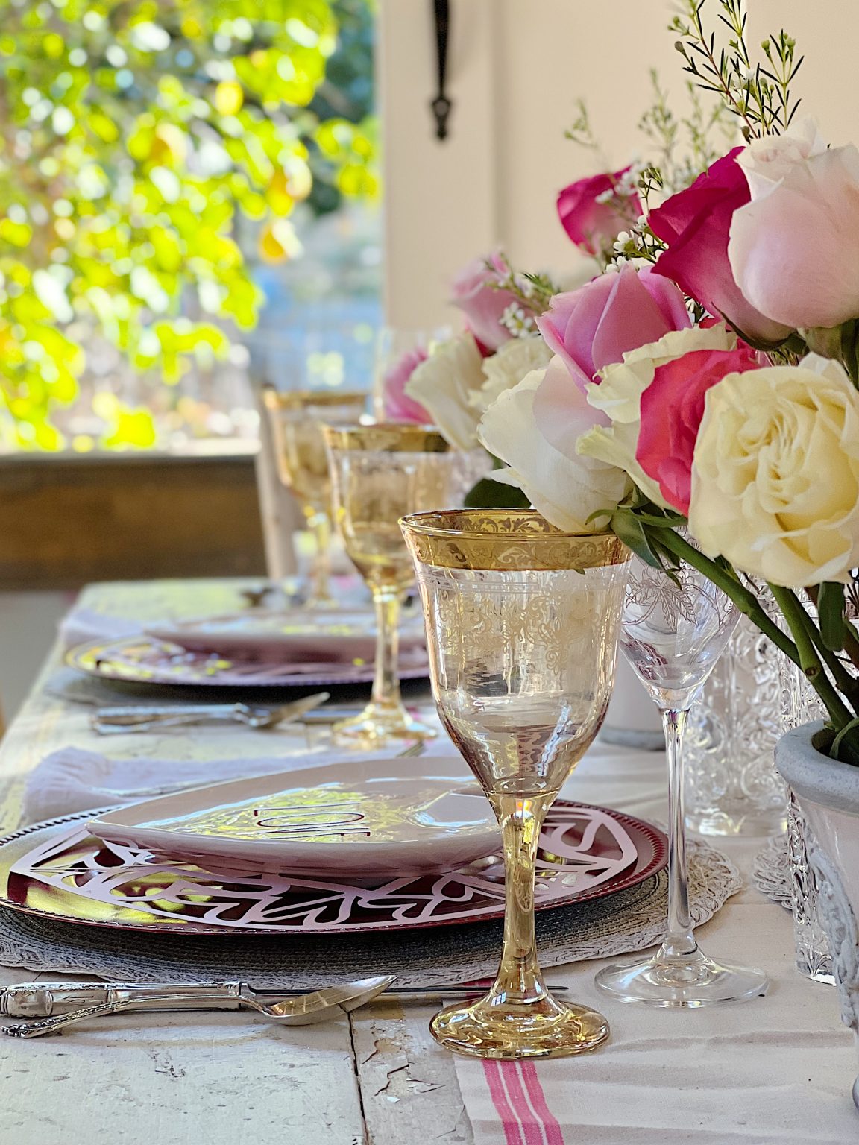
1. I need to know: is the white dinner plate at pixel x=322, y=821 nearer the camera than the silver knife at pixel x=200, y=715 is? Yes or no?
Yes
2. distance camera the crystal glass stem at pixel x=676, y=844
I'd say 85.5cm.
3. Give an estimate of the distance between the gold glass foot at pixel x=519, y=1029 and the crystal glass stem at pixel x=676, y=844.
approx 10.8cm
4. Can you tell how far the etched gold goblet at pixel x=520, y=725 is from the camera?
The depth is 78.2cm.
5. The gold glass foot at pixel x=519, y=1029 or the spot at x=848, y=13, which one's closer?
The gold glass foot at pixel x=519, y=1029 is closer.
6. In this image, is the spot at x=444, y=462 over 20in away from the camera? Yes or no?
Yes
